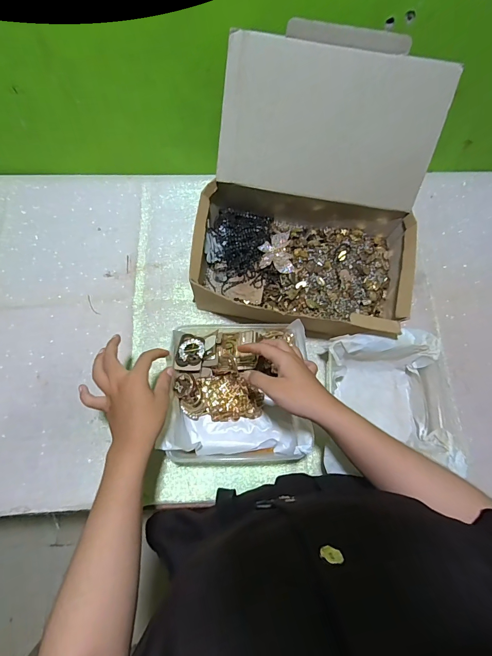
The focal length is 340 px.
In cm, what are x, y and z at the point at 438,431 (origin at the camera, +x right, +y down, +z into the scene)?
(27.0, 14.6, 48.2)

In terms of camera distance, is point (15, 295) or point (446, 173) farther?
point (446, 173)

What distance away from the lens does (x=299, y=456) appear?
45.7cm

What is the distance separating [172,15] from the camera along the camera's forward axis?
0.465 metres

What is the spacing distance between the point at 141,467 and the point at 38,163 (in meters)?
0.606

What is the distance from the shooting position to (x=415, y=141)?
0.491m

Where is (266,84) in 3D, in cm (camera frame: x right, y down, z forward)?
(2.8, -34.0, 47.8)

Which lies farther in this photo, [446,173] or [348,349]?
[446,173]

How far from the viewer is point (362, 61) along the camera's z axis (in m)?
0.455

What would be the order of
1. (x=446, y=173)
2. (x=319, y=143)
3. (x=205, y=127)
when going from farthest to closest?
(x=446, y=173) → (x=205, y=127) → (x=319, y=143)

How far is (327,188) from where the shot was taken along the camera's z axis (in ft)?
1.816

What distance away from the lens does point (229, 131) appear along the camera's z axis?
0.507 meters

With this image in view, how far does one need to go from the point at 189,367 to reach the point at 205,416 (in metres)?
0.092

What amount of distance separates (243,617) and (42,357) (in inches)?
19.96

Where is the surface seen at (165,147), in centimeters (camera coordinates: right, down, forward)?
(-14.1, -31.7, 60.0)

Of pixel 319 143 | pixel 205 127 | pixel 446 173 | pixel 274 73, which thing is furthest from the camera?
pixel 446 173

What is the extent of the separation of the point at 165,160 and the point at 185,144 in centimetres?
4.9

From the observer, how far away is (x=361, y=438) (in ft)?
1.208

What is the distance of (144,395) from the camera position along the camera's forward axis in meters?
0.404

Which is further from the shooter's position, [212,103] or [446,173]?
[446,173]

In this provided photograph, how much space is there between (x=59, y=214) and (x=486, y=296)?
0.796 m

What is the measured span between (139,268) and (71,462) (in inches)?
13.08

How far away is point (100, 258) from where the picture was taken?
0.622m
